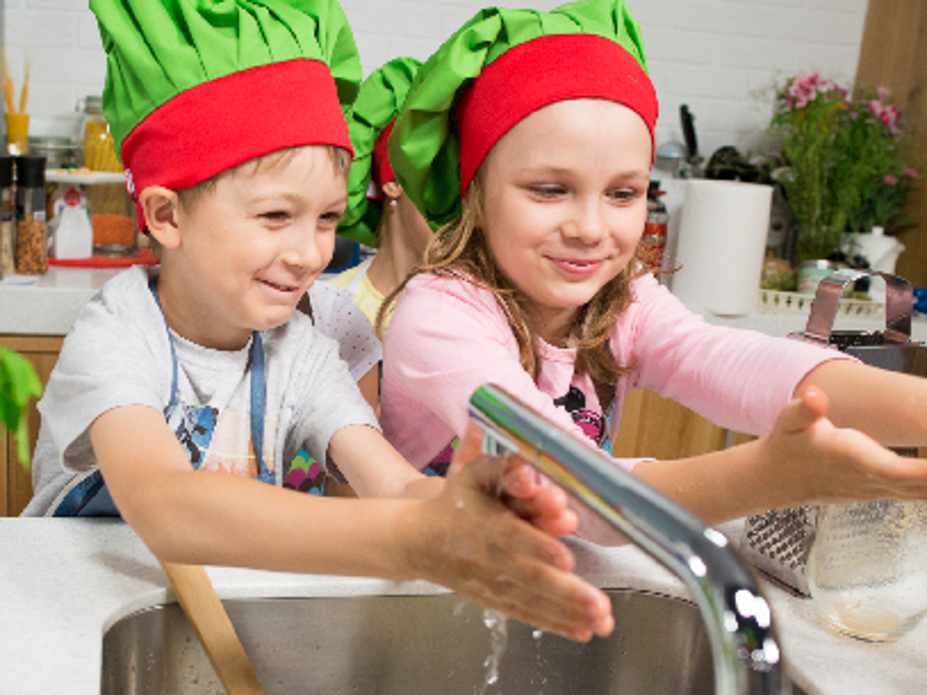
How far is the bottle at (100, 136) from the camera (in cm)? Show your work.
Edges: (87, 96), (111, 172)
Physical span ~ 18.0 cm
Span in pixels = sqrt((111 - 87)**2 + (172 - 96)**2) = 80 px
Focal length ~ 1130 px
Distance from the camera = focal length * physical span / span in pixels = 1130 * 18.0 / 80 = 254.2 cm
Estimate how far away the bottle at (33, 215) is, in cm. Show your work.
Edges: (30, 155), (30, 274)
Physical span ~ 24.5 cm
Span in pixels = 274 - 155 = 119 px
Distance from the camera = focal length * physical span / span in pixels = 1130 * 24.5 / 119 = 232.6 cm
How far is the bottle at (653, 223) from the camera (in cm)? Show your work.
Edges: (658, 181), (646, 271)
Physical span ~ 21.3 cm
Span in pixels = sqrt((658 - 646)**2 + (271 - 181)**2) = 91 px
Distance from the camera = focal length * physical span / span in pixels = 1130 * 21.3 / 91 = 264.5 cm
